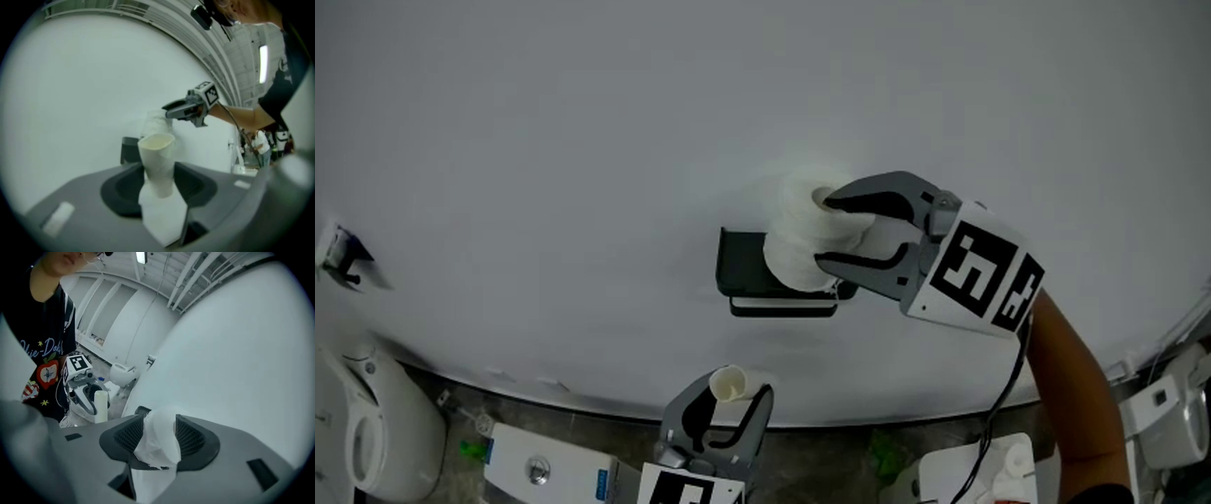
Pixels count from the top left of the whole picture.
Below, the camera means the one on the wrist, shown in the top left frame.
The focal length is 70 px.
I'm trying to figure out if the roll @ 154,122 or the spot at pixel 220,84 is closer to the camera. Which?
The roll @ 154,122
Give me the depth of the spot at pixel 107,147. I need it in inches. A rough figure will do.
About 9 in
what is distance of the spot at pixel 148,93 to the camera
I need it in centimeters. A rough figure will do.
About 34 cm
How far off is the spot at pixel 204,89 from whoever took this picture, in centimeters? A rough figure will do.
About 19 cm
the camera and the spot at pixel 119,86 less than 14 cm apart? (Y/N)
N
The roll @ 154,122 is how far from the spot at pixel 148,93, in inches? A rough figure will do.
About 7 in
